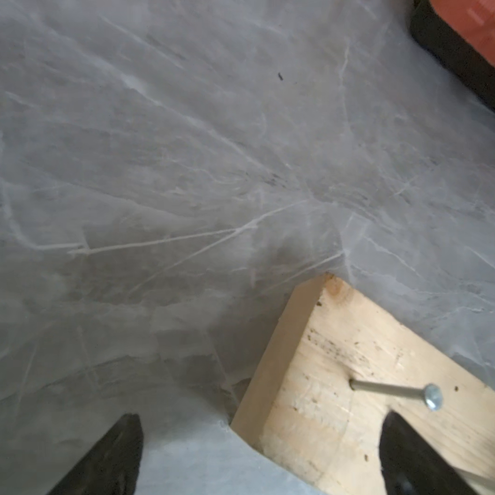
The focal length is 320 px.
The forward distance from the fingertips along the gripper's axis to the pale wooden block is 2.4 centimeters.
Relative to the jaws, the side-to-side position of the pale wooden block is 1.8 centimeters to the right.
